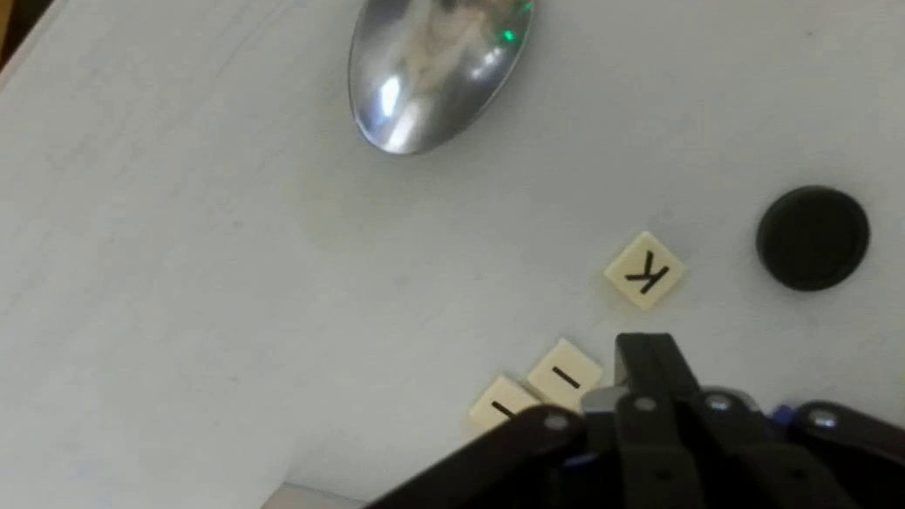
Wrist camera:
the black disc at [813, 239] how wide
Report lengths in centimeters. Looks like 3.2 centimeters.
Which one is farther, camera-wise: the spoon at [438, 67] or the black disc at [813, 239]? Probably the black disc.
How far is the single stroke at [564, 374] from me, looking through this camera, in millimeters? It's roughly 209 millimeters from the lens.
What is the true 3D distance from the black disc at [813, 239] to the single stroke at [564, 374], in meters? Somewhere around 0.087 meters.
